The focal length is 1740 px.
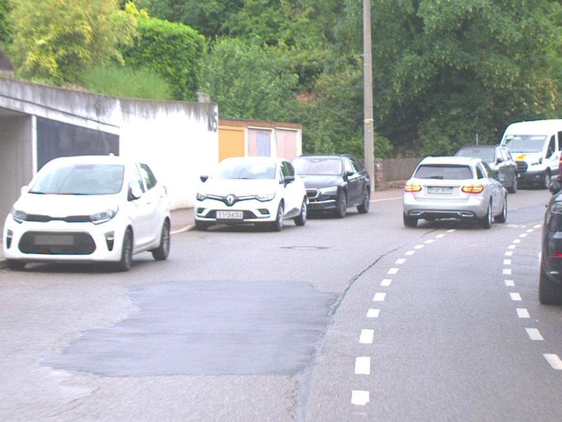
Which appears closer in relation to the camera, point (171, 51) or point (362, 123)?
point (171, 51)

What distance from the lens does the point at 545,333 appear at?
53.3ft

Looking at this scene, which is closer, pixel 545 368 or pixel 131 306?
pixel 545 368

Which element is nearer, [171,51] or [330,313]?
[330,313]

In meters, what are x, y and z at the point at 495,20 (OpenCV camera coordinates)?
(9.17, -8.11, 74.60)

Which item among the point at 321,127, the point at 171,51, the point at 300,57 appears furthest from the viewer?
the point at 300,57

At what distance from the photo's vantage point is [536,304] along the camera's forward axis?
1931 cm

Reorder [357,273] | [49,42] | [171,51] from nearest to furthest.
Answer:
[357,273] < [49,42] < [171,51]

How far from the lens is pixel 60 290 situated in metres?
20.1

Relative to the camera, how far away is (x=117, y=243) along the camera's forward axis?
22060 millimetres

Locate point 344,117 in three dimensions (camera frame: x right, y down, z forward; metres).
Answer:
(2.58, -3.76, 70.25)

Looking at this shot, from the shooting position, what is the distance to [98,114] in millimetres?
35924

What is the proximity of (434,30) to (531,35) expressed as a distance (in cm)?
471

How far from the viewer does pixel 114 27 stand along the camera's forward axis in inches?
1662

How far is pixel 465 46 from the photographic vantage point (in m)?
67.8

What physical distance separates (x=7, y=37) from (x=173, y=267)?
924 inches

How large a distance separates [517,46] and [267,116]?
11.8 meters

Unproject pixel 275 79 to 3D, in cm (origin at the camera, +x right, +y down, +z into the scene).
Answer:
(-24, -509, 6789)

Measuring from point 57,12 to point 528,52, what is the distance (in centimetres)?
3125

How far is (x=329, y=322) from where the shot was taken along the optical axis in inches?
641

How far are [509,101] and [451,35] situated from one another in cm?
458

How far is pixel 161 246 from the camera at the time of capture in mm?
23752

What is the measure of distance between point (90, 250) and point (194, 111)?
2075 centimetres
